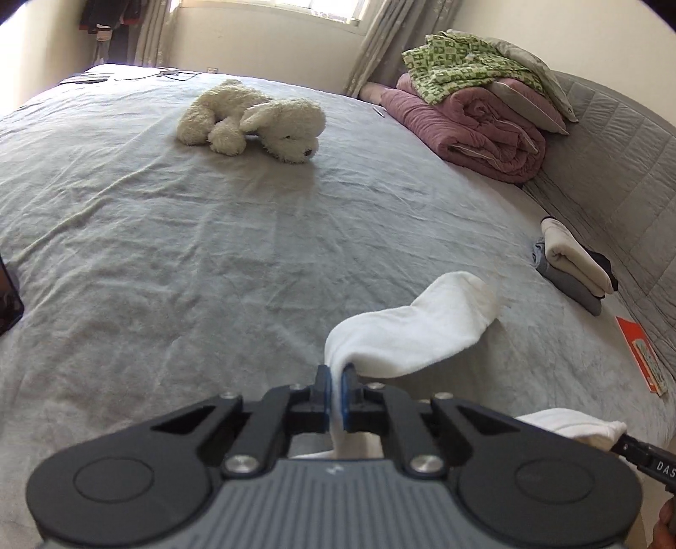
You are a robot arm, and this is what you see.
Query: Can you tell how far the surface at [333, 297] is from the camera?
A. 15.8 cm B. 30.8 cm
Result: B
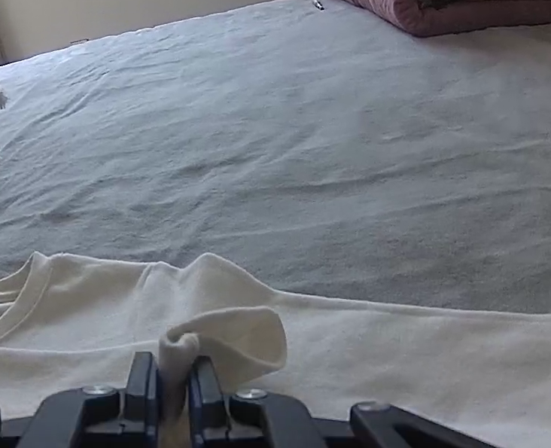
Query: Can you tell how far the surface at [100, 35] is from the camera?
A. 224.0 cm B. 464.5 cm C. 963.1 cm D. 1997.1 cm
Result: A
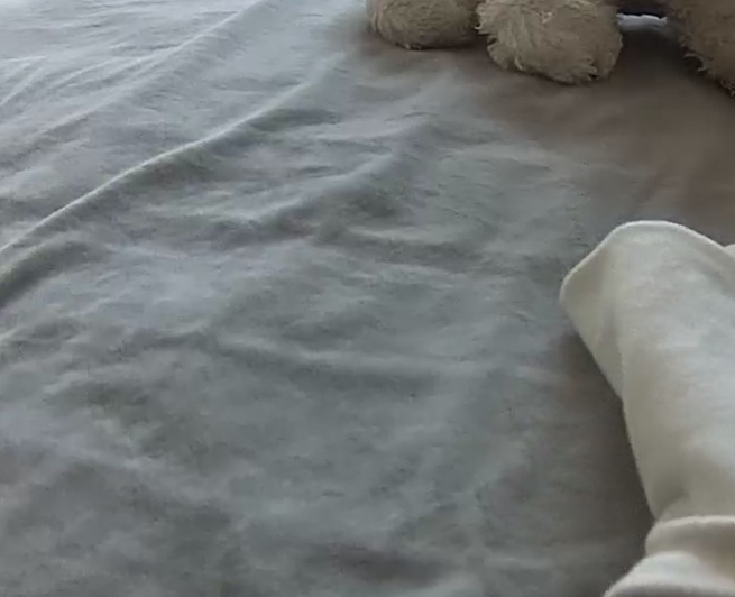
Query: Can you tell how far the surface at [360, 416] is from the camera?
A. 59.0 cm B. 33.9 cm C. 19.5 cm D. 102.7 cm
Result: C
